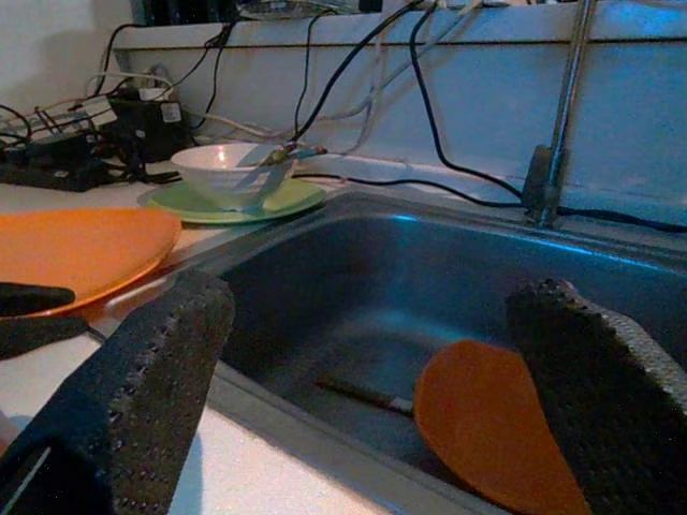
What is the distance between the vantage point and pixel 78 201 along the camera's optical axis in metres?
0.62

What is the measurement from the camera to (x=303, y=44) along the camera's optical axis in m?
0.66

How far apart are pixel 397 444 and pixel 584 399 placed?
40.7 centimetres

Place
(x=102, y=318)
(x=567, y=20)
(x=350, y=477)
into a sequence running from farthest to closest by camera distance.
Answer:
(x=567, y=20), (x=102, y=318), (x=350, y=477)

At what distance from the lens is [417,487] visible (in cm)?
19.6

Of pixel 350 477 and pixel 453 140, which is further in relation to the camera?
pixel 453 140

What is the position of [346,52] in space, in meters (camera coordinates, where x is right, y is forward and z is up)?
(0.007, 0.620, 0.285)

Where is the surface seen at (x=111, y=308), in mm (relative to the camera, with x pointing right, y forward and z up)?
(-182, 339, -47)

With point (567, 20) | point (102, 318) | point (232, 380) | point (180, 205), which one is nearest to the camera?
point (232, 380)

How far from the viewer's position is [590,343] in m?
0.08

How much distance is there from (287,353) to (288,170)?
224mm

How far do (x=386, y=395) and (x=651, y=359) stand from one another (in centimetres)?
46.4

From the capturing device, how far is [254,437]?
0.22 metres

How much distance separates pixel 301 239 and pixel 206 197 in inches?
5.30

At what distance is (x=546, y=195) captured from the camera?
490 mm

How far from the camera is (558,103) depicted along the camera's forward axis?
1.626 ft

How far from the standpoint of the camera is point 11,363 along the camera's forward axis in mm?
284

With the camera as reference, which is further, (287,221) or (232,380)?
(287,221)

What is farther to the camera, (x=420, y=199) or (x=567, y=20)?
(x=420, y=199)

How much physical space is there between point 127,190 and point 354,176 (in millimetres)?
356

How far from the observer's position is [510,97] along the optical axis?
1.721ft

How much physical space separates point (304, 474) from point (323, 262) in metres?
0.36

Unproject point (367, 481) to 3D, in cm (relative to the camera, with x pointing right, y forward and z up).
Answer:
(1.2, 19.9, -10.8)
